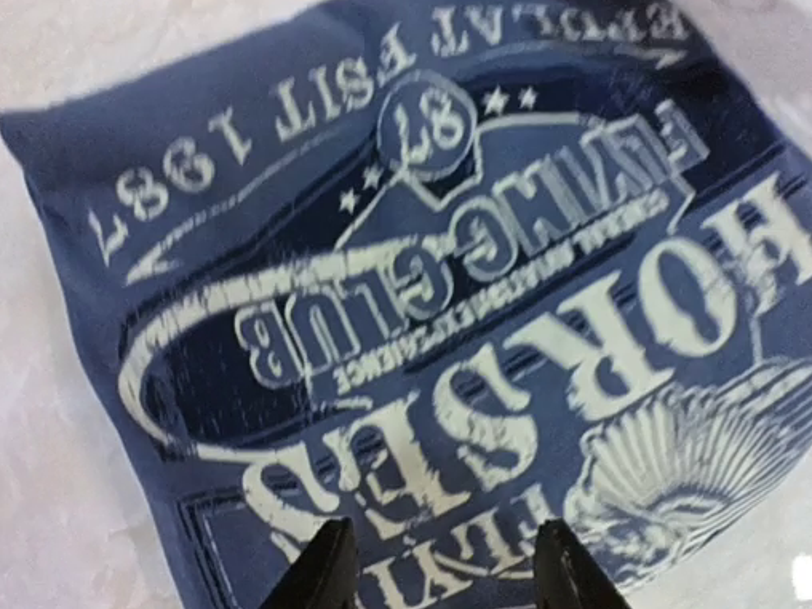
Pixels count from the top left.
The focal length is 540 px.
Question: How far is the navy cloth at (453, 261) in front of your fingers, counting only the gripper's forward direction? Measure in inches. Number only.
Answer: 3.5

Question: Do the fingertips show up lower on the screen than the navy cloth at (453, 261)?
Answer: yes

